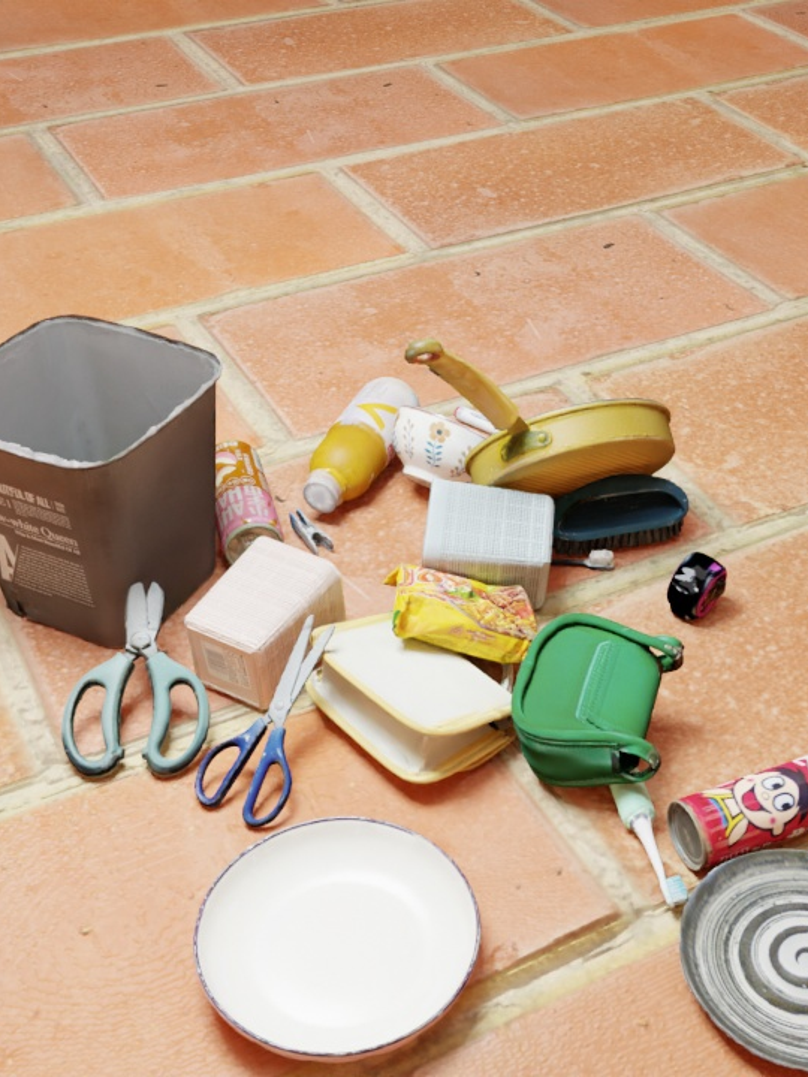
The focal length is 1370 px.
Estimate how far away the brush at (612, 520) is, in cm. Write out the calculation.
Edge pixels: (553, 521), (689, 503)
Actual span parallel to the image plane ≈ 12.9 cm
Span in pixels = √((689 − 553)² + (521 − 503)²) = 137 px
Distance = focal length × actual span ÷ span in pixels = 1370 × 12.9 ÷ 137 = 129.0 cm
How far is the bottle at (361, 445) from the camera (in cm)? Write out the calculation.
Edge pixels: (405, 382), (310, 508)
Actual span parallel to the image plane ≈ 15.8 cm
Span in pixels = √((405 − 310)² + (508 − 382)²) = 158 px
Distance = focal length × actual span ÷ span in pixels = 1370 × 15.8 ÷ 158 = 137.0 cm
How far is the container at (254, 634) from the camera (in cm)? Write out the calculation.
Edge pixels: (322, 558), (209, 689)
Actual span parallel to the image plane ≈ 14.5 cm
Span in pixels = √((322 − 209)² + (689 − 558)²) = 173 px
Distance = focal length × actual span ÷ span in pixels = 1370 × 14.5 ÷ 173 = 114.8 cm
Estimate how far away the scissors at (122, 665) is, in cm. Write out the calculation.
Edge pixels: (155, 582), (155, 775)
Actual span parallel to the image plane ≈ 15.4 cm
Span in pixels = 775 − 582 = 193 px
Distance = focal length × actual span ÷ span in pixels = 1370 × 15.4 ÷ 193 = 109.3 cm
